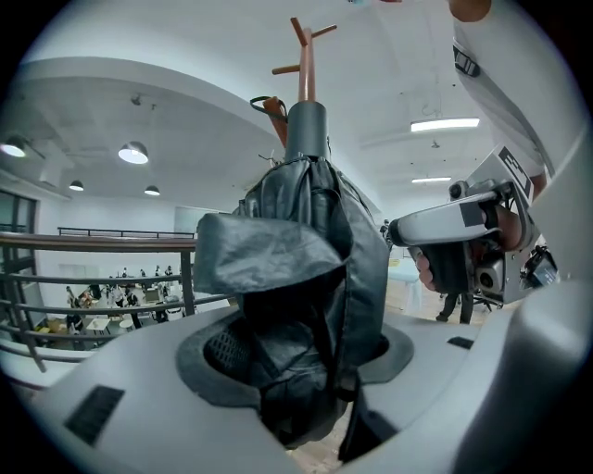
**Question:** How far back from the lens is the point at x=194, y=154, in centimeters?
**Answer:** about 308.5 cm

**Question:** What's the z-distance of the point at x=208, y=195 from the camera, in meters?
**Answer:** about 5.014 m

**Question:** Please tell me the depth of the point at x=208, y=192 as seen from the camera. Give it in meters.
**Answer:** about 4.942 m

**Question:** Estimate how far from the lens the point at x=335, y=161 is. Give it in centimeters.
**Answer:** about 226.9 cm

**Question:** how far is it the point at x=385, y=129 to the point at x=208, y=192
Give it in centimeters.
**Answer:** about 625.3 cm

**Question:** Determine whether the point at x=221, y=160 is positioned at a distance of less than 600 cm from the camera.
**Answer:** yes

